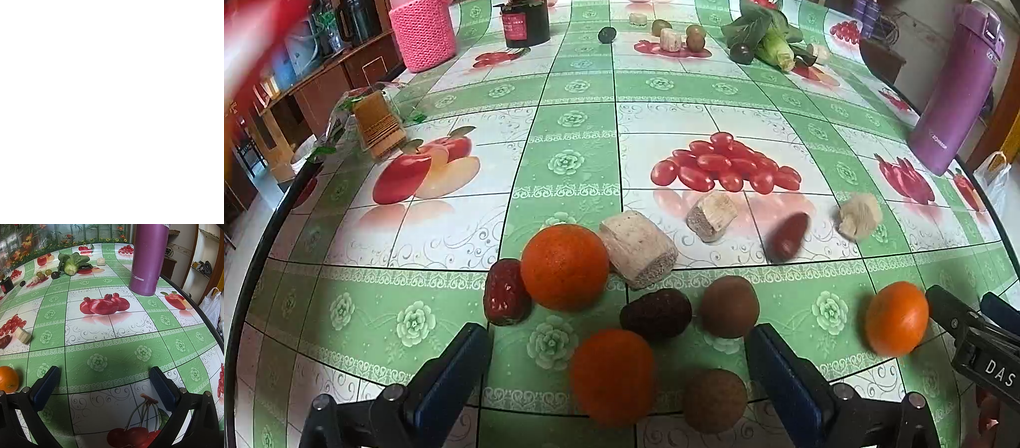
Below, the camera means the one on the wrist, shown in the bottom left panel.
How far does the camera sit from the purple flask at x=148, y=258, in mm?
146 mm.
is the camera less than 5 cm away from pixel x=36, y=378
No.
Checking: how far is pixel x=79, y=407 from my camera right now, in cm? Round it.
8 cm.
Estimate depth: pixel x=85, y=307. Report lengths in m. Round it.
0.17 m.
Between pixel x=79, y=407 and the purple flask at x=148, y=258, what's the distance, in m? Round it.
0.24 m.
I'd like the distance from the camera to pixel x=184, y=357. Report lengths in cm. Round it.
12 cm.
